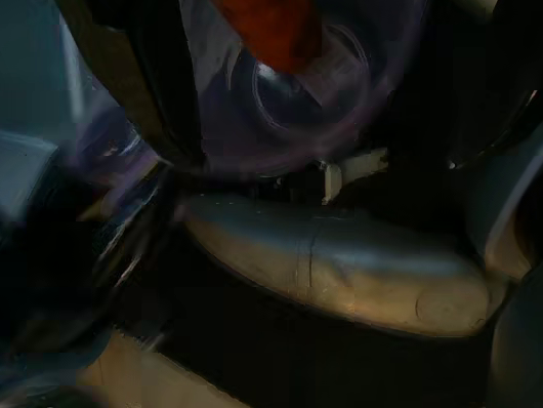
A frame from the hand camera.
How far does the spot at pixel [512, 130] lie from the point of view of this shot? -> 83 mm
Find the distance between the spot at pixel [512, 130] and the spot at pixel [125, 82]. -> 78 mm
What distance is the spot at pixel [149, 2] from the camera at? -> 70 mm
Find the distance between the spot at pixel [114, 39] and the camera. -> 67 mm
Guess how far the spot at pixel [149, 1] is from the lens. -> 70 mm
